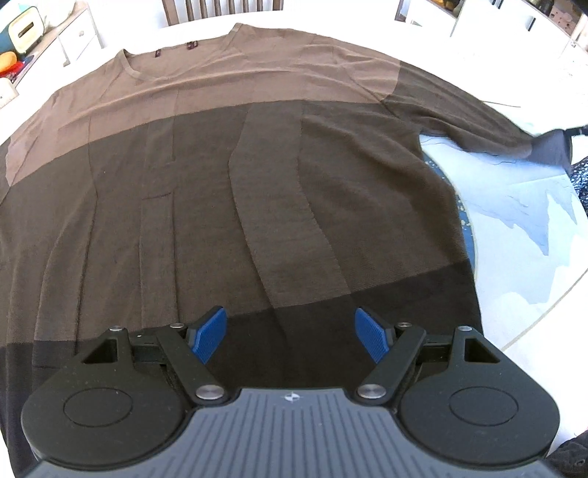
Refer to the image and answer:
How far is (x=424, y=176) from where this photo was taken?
0.22m

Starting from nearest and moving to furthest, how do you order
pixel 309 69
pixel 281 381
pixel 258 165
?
pixel 281 381, pixel 258 165, pixel 309 69

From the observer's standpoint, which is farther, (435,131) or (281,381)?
(435,131)

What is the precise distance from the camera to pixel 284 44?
302mm

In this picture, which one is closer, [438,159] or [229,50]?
[438,159]

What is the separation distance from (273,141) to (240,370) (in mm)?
183

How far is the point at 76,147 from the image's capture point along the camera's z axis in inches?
8.69

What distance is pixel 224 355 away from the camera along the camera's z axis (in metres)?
0.15

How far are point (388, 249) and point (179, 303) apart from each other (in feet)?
0.49

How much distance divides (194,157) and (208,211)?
5.9 cm

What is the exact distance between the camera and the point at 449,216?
0.20 meters

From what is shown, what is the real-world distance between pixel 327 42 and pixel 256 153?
24.3 centimetres

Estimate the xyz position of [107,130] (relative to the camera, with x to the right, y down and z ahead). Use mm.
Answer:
(-201, -124, 231)

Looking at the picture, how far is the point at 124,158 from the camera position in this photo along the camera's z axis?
0.22 meters

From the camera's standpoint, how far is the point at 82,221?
0.622ft

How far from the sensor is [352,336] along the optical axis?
0.16 m

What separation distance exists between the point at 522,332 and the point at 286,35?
461mm

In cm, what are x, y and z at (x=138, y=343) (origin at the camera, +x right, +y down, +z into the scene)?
(-5.3, 3.4, 8.0)

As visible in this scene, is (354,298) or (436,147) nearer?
(354,298)

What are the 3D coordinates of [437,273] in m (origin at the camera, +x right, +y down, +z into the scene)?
(0.107, 0.021, 0.183)

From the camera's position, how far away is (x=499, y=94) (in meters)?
0.33

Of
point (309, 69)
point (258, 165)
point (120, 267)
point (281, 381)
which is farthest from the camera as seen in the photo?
point (309, 69)

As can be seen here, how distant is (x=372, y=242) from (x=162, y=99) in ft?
0.86
